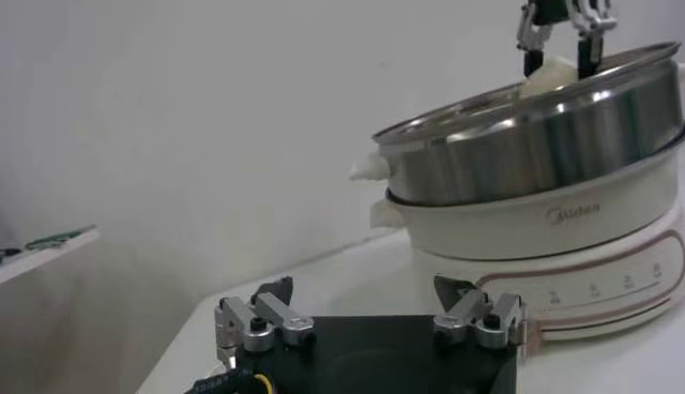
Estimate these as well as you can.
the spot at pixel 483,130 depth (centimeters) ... 28
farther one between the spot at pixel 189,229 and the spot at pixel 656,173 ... spot at pixel 189,229
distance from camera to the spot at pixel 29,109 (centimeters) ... 66
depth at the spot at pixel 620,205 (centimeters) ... 27
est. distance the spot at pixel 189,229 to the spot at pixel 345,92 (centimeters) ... 42
